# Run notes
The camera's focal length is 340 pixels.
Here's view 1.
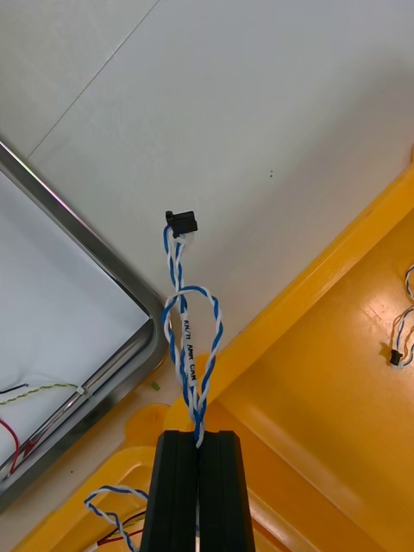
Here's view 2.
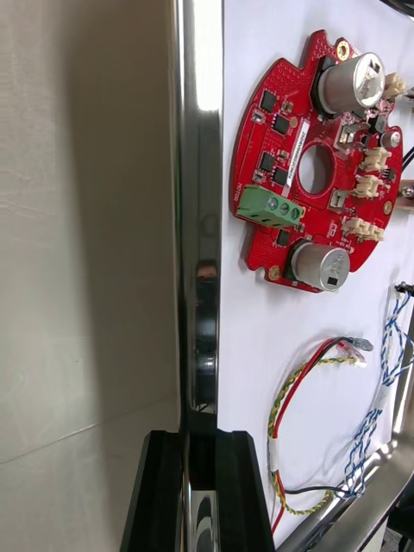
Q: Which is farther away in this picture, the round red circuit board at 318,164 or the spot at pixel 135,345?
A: The round red circuit board at 318,164.
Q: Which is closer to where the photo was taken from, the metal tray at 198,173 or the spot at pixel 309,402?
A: The metal tray at 198,173.
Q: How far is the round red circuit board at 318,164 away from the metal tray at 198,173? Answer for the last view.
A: 12.0 centimeters.
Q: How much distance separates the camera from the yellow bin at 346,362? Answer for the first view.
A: 27.2 centimeters.
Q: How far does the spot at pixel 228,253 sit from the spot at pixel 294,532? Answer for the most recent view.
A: 26.1 centimeters.
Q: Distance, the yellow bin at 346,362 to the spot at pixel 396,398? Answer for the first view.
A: 5.3 centimeters.
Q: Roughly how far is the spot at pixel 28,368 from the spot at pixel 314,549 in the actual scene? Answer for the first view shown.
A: 24.6 centimeters.
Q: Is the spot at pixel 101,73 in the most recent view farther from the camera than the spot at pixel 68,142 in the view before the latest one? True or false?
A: False.
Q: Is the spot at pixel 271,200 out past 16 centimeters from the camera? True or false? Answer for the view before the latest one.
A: True.
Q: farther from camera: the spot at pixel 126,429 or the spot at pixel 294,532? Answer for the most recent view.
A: The spot at pixel 294,532.
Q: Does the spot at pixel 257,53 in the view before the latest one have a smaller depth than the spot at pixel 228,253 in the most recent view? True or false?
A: False.
